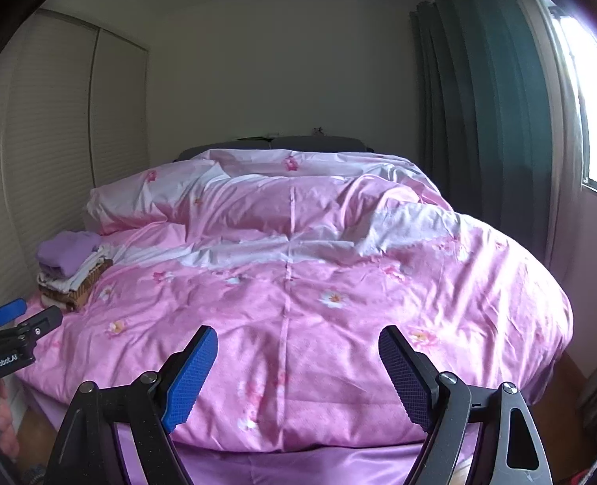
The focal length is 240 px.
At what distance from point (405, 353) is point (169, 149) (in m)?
2.744

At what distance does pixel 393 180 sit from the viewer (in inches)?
32.38

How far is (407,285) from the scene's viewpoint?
1.677 feet

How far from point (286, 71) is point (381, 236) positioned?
2.226m

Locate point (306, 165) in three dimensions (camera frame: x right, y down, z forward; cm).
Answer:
(3.0, -27.6, 84.6)

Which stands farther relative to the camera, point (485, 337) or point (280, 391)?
point (485, 337)

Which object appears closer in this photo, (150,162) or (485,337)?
(485,337)

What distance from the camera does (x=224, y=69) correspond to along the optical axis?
1936 mm

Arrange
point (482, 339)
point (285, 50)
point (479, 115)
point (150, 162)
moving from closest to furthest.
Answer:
point (482, 339) → point (479, 115) → point (285, 50) → point (150, 162)

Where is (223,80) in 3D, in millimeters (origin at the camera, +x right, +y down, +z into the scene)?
(-751, -1659, 1985)

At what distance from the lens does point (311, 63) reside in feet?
6.449

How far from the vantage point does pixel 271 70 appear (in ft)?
6.517

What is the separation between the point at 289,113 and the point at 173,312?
7.386 feet

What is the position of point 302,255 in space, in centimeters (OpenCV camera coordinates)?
(1.0, 3.5, 64.4)

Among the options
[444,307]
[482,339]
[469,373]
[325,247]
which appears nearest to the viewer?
[469,373]

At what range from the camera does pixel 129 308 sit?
17.07 inches

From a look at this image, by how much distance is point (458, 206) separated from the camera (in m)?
1.672

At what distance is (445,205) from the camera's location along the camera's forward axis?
743 millimetres

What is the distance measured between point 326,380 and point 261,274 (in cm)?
32.3

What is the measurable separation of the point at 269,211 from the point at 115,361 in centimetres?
57.4

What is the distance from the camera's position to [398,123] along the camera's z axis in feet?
7.220

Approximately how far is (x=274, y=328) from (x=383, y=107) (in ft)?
8.235

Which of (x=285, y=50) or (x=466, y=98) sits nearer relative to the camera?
(x=466, y=98)
